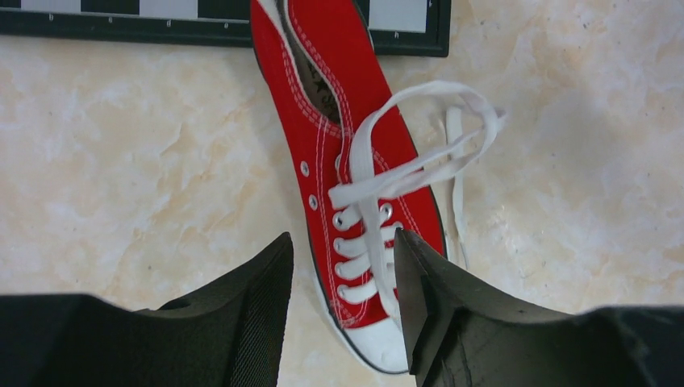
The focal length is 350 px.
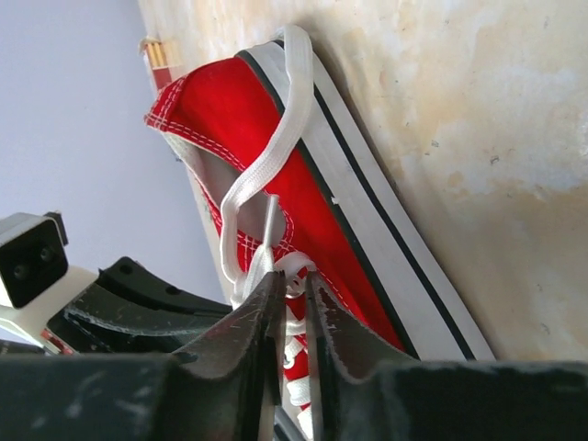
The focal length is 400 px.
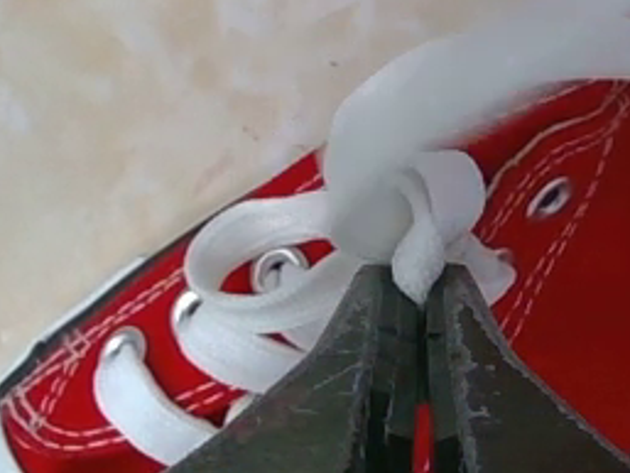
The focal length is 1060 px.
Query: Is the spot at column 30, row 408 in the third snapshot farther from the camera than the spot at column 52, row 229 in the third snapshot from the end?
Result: no
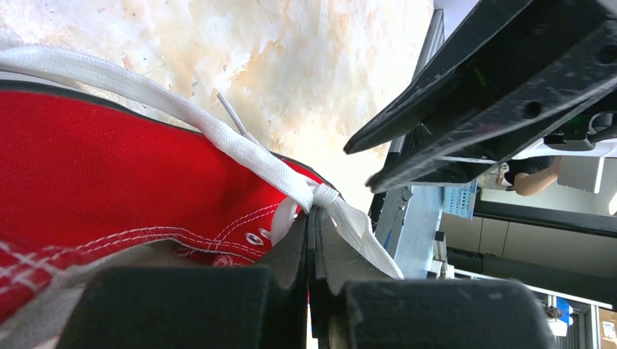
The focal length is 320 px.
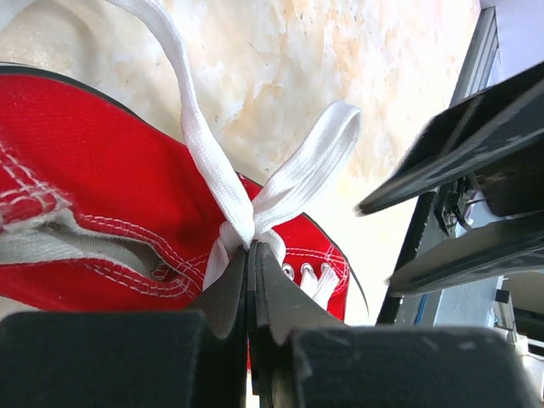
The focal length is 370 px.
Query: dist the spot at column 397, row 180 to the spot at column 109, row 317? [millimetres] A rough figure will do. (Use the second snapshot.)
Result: 170 mm
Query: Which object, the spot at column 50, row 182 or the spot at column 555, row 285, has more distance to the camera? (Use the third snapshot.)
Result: the spot at column 50, row 182
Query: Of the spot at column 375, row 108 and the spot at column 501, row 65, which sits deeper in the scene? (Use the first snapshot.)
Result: the spot at column 501, row 65
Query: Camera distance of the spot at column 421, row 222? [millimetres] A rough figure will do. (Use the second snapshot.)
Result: 139 mm
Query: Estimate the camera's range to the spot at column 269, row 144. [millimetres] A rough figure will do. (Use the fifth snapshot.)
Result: 217 mm
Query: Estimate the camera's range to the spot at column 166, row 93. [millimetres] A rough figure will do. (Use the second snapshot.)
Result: 183 mm
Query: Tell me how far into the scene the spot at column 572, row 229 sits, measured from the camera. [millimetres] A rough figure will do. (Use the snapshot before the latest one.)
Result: 3706 mm
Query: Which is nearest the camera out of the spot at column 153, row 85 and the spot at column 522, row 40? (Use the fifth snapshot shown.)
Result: the spot at column 153, row 85
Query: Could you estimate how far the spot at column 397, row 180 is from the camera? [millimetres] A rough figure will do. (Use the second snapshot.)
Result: 145 mm
